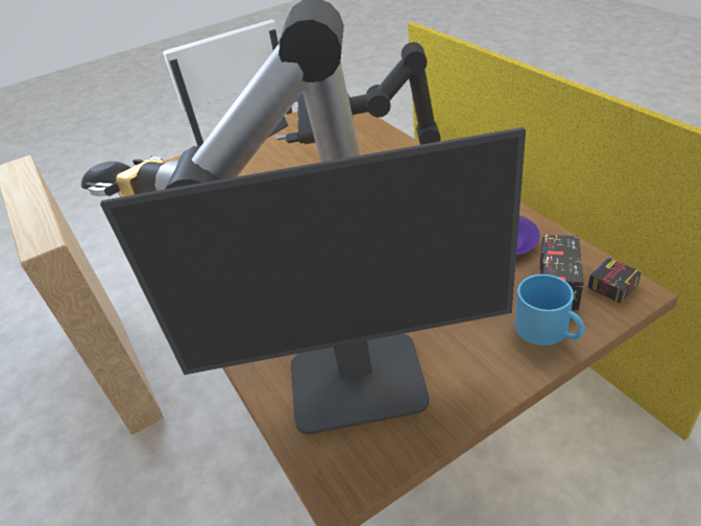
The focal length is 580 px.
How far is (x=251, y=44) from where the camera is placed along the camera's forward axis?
2139 millimetres

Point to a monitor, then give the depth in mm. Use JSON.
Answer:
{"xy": [332, 267], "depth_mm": 812}

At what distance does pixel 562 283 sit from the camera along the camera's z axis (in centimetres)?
98.9

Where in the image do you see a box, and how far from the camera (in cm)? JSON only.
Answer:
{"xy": [613, 280], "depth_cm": 104.4}

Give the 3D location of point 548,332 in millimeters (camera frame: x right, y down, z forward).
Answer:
(334, 117, 971)

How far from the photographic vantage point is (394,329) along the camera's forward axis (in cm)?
90.8

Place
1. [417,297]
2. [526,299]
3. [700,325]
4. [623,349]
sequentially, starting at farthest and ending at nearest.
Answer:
[623,349]
[700,325]
[526,299]
[417,297]

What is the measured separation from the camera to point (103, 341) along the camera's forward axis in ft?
5.312

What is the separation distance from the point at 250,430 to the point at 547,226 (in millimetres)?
1104

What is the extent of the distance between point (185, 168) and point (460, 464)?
3.739 feet

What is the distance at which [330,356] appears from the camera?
102.4 centimetres

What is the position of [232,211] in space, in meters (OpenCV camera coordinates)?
(-0.148, -0.065, 0.732)

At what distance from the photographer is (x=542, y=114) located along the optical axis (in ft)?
5.015

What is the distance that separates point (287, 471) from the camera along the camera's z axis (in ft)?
2.875

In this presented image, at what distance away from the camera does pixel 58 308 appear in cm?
149.9

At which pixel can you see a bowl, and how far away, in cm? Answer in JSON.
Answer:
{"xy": [103, 173], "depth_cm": 113.6}

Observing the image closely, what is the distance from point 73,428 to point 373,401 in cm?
137.8

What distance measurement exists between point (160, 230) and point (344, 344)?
0.347 metres

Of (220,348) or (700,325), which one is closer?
(220,348)

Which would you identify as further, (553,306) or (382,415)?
(553,306)
